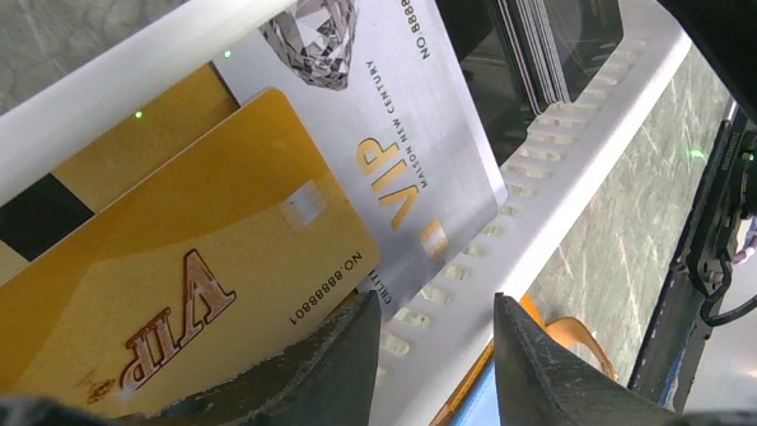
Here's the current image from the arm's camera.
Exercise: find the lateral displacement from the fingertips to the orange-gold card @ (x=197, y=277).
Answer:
0.045 m left
